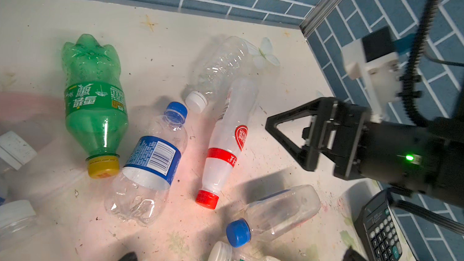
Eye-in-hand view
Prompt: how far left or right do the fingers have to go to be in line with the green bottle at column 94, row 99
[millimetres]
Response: 157 millimetres left

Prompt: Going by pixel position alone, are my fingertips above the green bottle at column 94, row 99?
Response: no

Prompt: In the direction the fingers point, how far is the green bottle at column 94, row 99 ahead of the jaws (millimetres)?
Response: about 163 millimetres

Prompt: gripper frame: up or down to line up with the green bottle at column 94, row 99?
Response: up

